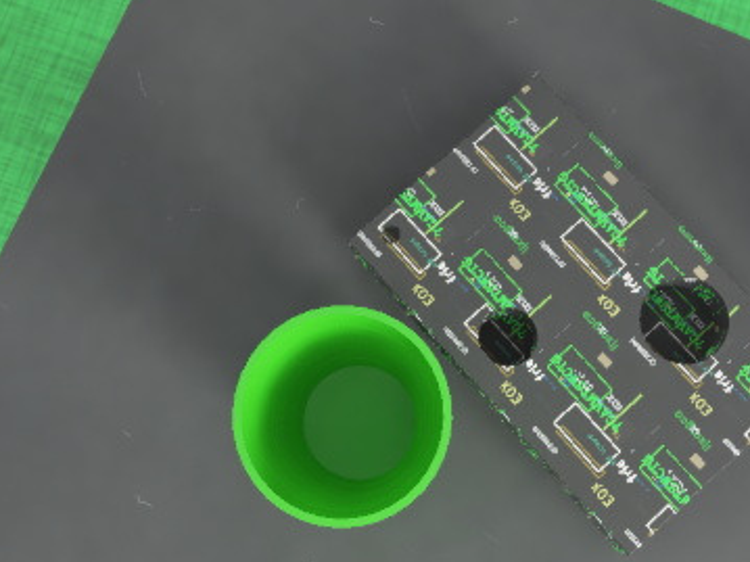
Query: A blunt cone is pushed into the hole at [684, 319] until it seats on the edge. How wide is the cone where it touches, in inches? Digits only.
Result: 1.5
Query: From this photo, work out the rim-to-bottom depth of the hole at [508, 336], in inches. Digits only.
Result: 1.1
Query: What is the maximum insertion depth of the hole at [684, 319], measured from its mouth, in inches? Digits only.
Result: 1.1
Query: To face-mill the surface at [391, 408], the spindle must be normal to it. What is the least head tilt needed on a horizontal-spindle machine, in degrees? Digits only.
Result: 90
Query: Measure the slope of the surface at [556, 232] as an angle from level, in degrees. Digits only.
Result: 0
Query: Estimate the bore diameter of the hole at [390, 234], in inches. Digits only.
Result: 0.3
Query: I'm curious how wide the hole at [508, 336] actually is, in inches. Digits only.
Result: 1.0
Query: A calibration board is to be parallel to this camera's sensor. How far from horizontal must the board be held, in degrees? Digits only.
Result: 9
